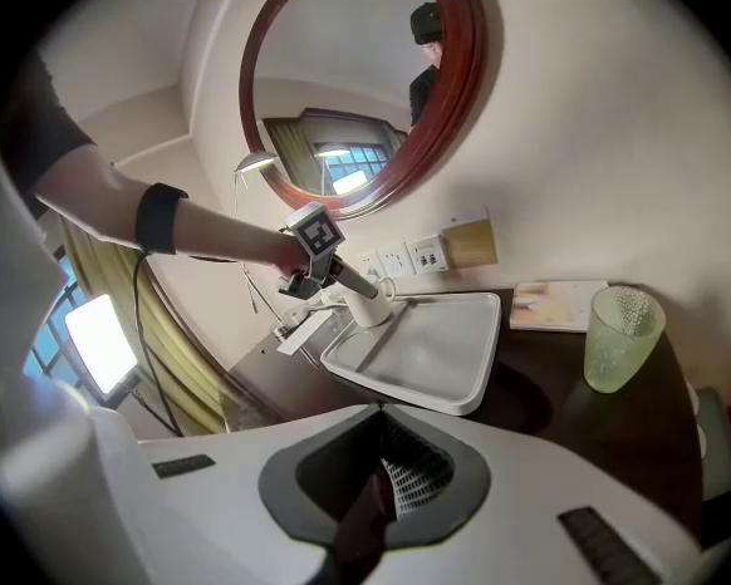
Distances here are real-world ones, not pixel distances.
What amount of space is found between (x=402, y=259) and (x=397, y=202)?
0.141 metres

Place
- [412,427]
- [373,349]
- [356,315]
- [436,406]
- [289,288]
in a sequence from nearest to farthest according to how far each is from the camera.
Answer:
[412,427], [436,406], [289,288], [373,349], [356,315]

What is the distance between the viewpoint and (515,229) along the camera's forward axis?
0.923ft

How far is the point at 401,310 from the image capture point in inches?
16.54

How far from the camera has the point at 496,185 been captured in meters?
0.266

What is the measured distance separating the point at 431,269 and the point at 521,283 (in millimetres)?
206

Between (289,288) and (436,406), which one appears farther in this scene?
(289,288)

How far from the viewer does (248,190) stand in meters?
0.791

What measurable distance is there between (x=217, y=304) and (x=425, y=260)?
4.225 ft

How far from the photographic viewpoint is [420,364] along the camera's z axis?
0.271m

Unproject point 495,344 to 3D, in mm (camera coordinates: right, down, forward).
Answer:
(188, 74, 230)

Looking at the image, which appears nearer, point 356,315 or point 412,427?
point 412,427

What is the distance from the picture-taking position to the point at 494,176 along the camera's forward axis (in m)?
0.261

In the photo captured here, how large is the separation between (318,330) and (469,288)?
451 millimetres

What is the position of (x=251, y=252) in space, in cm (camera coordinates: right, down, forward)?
(-17.3, -6.2, 26.7)

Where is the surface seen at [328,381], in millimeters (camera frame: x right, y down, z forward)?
(-76, 176, 351)

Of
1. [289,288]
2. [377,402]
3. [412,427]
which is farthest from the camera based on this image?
[289,288]

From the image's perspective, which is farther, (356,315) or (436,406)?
(356,315)

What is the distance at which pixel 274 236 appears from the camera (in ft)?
0.930

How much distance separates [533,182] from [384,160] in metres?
0.287

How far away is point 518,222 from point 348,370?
409 millimetres

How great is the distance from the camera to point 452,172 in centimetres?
30.4

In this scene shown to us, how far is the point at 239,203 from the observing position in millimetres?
929
